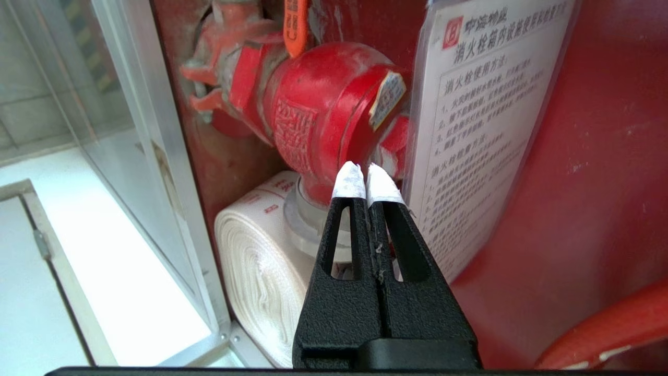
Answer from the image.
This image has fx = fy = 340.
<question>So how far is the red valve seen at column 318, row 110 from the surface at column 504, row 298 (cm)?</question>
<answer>24.4 cm</answer>
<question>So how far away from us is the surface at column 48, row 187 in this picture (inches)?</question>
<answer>36.1 in</answer>
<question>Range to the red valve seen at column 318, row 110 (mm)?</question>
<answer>203 mm</answer>
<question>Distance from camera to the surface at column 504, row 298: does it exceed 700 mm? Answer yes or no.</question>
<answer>no</answer>
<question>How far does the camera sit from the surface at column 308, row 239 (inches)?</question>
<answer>10.6 in</answer>
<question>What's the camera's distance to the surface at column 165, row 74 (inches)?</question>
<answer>11.6 in</answer>
